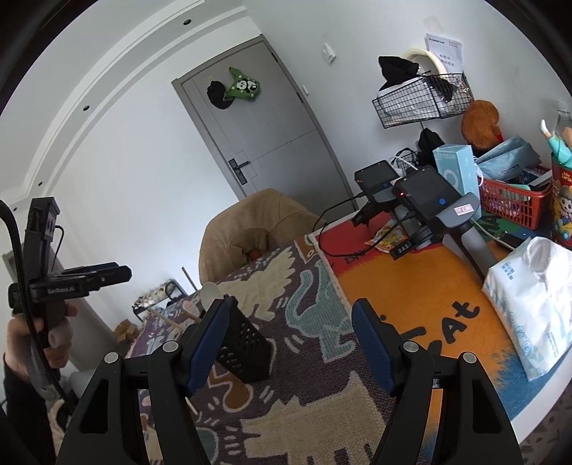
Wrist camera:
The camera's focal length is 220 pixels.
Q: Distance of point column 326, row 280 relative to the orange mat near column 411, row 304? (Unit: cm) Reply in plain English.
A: That's roughly 17.1 cm.
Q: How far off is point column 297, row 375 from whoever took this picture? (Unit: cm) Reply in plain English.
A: The camera is 26.7 cm from point column 297, row 375.
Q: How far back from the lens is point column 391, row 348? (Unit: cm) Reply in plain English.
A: About 7.2 cm.
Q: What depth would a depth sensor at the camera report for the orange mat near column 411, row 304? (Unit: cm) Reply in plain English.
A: Around 27.8 cm.
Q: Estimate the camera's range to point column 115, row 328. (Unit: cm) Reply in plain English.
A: Somewhere near 213.2 cm.
